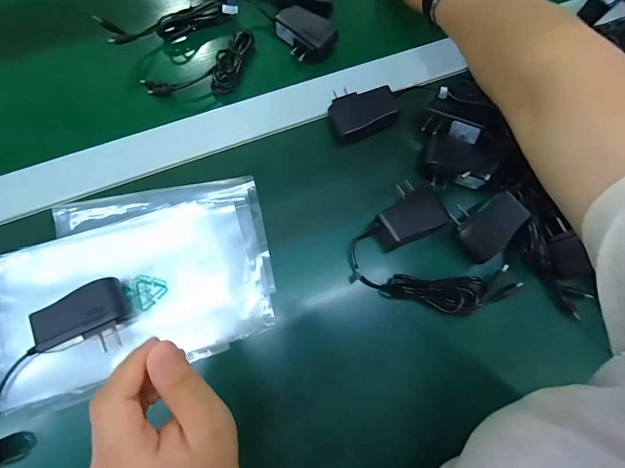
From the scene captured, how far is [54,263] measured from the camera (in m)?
0.33

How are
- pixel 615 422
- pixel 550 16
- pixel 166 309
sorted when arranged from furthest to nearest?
pixel 166 309 > pixel 550 16 > pixel 615 422

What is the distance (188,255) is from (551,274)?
0.37 meters

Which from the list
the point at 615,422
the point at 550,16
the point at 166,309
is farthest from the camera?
the point at 166,309

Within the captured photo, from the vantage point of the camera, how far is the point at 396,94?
0.39m

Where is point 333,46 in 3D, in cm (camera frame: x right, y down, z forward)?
(2.6, -23.5, 42.9)

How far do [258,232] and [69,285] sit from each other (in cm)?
18.5

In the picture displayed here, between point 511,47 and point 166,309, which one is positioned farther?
point 166,309

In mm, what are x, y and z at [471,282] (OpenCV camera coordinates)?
(165, 50, 353)

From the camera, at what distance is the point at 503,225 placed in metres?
0.36

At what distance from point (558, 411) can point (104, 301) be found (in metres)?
0.35

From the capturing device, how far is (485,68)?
30.6cm

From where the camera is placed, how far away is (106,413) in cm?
16.0

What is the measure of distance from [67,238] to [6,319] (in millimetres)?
88

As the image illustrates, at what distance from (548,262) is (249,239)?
1.010 ft

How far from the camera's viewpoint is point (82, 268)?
0.33 meters

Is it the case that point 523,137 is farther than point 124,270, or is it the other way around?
point 124,270

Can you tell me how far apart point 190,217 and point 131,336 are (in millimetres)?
125

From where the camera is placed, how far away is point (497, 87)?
0.961 ft

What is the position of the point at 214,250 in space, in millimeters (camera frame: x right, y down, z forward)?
(-99, 17, 348)

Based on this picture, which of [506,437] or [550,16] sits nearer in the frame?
[506,437]

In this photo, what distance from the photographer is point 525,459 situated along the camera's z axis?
199mm

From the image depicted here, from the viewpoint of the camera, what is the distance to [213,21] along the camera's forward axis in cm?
43.3
